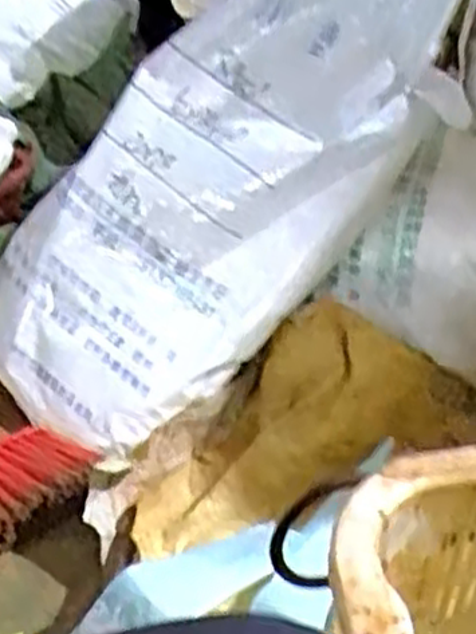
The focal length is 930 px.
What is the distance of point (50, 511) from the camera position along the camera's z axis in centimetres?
90.1

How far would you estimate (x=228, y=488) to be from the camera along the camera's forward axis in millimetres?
936

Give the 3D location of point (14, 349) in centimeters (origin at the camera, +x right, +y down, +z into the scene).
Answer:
(-24.4, 3.5, 100.6)

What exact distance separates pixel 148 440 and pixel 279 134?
1.071ft

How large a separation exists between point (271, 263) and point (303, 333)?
0.094 metres

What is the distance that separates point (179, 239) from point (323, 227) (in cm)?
14.6

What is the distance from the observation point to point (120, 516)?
0.869 meters

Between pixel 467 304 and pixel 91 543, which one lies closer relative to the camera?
pixel 91 543

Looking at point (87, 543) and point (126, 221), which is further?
point (126, 221)

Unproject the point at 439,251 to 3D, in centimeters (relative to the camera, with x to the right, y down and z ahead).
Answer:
(19.5, -6.1, 94.1)

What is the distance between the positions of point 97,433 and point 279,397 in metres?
0.203

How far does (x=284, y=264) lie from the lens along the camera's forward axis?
950mm

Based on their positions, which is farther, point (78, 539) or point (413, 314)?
point (413, 314)

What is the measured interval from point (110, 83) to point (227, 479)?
70.5cm

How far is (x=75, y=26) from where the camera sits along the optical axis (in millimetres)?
1495

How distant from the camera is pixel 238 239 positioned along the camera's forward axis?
95.5 cm

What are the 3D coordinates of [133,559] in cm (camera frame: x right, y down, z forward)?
(-9.2, 21.4, 79.7)

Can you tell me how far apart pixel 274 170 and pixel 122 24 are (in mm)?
579

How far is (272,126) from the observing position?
0.968 m

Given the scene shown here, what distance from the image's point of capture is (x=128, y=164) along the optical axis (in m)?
1.030

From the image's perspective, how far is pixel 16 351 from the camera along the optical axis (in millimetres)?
1002
